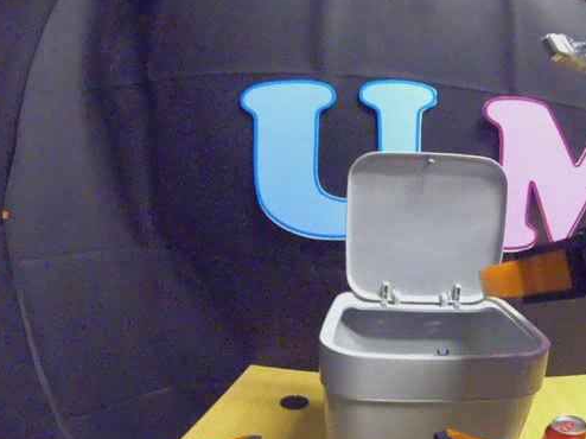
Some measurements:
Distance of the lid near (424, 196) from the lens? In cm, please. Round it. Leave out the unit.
45
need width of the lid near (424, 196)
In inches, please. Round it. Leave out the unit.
8
